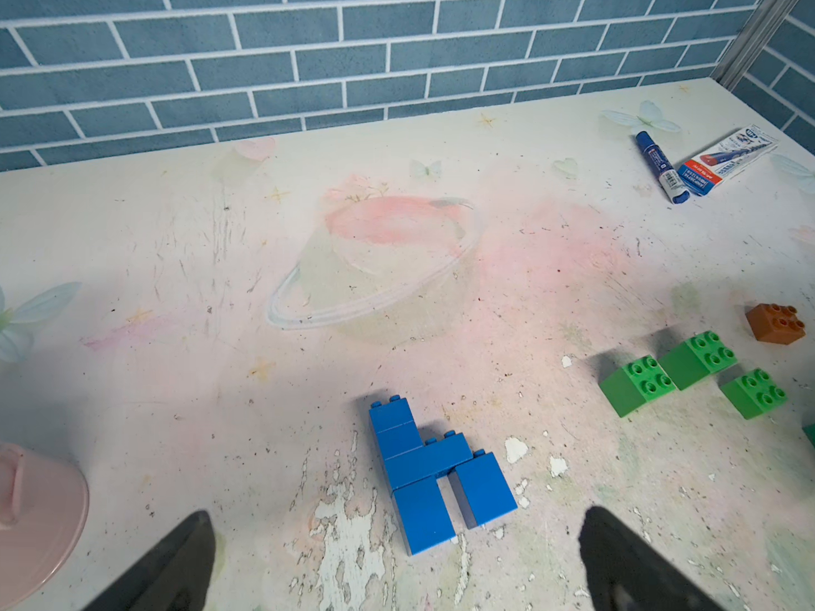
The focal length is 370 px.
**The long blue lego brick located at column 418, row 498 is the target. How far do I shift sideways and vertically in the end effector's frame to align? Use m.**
Shift 0.015m to the right and 0.145m down.

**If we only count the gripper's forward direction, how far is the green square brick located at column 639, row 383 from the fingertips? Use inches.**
Estimated 7.1in.

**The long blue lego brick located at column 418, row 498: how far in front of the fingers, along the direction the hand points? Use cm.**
Around 11.2cm forward.

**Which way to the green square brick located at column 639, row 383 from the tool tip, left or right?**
That's right.

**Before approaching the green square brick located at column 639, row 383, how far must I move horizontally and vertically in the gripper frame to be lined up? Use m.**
It's 0.198m to the right and 0.105m down.

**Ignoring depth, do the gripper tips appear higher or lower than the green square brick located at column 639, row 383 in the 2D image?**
In the 2D image, the gripper tips appear lower than the green square brick located at column 639, row 383.

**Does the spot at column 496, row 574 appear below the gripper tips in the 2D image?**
Yes.

